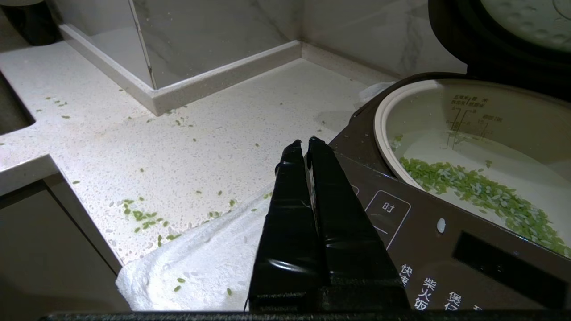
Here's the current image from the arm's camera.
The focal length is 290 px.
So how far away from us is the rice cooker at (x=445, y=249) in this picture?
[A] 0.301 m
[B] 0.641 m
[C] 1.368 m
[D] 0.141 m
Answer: [D] 0.141 m
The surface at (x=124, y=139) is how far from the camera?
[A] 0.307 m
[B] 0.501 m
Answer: [B] 0.501 m
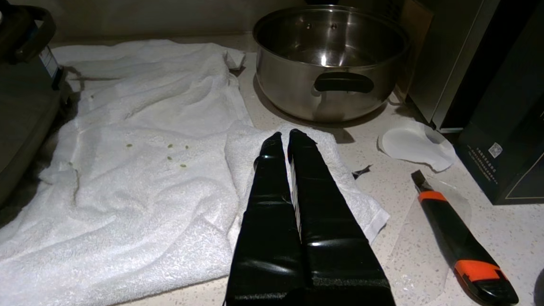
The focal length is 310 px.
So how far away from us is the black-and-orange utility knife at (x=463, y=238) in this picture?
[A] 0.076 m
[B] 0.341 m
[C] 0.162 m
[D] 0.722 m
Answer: [B] 0.341 m
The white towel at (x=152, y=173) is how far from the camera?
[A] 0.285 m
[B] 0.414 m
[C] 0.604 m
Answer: [B] 0.414 m
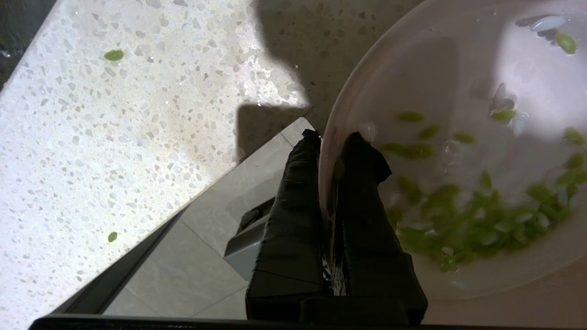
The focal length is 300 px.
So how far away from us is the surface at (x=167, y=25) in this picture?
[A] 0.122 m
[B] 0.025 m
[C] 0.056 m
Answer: [A] 0.122 m
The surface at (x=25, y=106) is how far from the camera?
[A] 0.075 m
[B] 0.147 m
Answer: [B] 0.147 m
